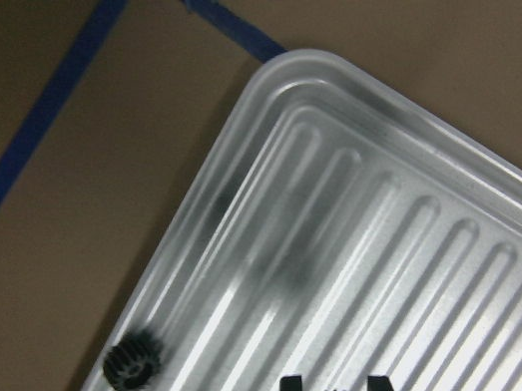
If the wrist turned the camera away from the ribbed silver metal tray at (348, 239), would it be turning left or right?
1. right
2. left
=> 2
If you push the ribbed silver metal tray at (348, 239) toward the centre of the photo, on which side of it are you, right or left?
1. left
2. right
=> 2
